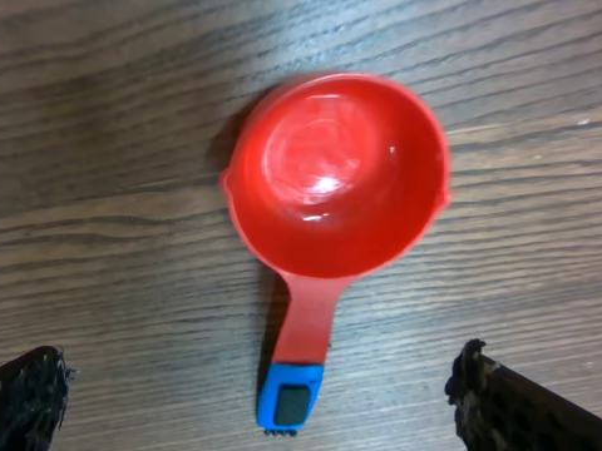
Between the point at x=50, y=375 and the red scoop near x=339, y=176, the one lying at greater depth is the red scoop near x=339, y=176.
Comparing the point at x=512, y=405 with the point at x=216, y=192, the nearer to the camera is the point at x=512, y=405.
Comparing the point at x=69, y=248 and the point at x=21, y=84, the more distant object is the point at x=69, y=248.
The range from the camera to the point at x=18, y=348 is 6.1 inches.
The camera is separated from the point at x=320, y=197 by 5.7 inches.
